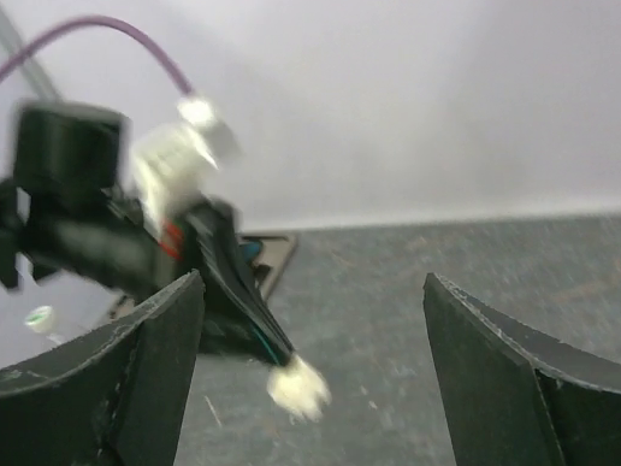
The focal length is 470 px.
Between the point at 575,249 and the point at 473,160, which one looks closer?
the point at 575,249

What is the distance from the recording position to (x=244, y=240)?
38.57 inches

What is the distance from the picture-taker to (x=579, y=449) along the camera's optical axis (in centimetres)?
6.3

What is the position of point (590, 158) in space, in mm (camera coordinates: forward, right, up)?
(682, 415, 111)

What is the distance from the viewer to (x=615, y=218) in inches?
26.93

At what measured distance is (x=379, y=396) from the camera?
0.596 meters

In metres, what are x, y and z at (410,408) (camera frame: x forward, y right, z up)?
(0.569, 0.121, -0.212)

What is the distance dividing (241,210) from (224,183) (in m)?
0.070

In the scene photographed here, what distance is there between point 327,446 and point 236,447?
4.92 inches

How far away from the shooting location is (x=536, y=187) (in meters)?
0.741

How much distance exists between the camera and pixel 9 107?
2.863 feet

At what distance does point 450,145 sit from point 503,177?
10.2 centimetres

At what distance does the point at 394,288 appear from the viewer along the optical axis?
73.1 cm

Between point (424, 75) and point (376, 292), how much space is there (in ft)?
1.098

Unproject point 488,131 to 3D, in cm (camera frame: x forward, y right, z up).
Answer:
(70.6, 27.1, 15.4)

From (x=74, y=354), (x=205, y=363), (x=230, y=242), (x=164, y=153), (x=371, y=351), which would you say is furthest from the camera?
(x=205, y=363)

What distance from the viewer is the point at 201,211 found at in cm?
30.5

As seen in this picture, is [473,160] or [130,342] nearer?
[130,342]

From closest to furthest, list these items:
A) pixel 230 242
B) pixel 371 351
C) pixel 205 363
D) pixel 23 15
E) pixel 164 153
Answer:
1. pixel 164 153
2. pixel 230 242
3. pixel 371 351
4. pixel 205 363
5. pixel 23 15

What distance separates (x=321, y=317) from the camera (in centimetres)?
73.6

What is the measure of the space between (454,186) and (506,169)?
88 millimetres

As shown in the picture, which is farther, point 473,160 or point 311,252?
point 311,252

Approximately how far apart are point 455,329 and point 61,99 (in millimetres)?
1029
